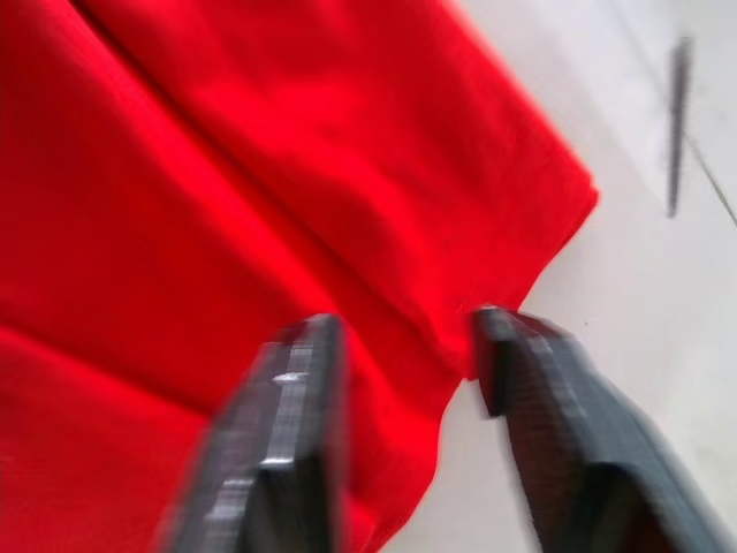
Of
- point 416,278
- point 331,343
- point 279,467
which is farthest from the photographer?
point 416,278

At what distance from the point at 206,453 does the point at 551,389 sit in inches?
1.98

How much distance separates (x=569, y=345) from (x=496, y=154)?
0.211 feet

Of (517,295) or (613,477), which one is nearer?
(613,477)

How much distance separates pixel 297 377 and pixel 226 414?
0.012 m

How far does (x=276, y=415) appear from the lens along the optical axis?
0.064 metres

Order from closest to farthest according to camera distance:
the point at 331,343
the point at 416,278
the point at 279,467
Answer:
the point at 279,467
the point at 331,343
the point at 416,278

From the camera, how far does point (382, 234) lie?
0.116 m

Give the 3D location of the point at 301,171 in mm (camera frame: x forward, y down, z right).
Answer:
(104, -24, -16)

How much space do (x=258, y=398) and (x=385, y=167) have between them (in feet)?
0.233

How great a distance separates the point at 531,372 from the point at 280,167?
68mm

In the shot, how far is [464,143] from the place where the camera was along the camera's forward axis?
0.393ft

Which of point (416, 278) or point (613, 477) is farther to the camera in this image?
point (416, 278)

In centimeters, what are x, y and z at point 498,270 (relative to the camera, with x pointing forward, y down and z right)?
(12.7, -0.1, 3.6)

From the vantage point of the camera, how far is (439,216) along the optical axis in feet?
0.405

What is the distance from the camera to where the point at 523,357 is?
2.97 inches

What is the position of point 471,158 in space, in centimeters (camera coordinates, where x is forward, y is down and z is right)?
(12.1, -3.1, 2.8)

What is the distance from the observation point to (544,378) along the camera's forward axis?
7.0 centimetres

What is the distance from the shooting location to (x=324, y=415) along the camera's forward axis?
6.5 cm

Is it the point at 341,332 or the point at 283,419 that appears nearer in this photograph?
the point at 283,419

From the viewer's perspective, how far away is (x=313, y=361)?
0.074 meters

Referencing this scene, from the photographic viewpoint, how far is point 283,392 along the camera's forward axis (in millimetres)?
67

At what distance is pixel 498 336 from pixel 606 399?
0.83 inches
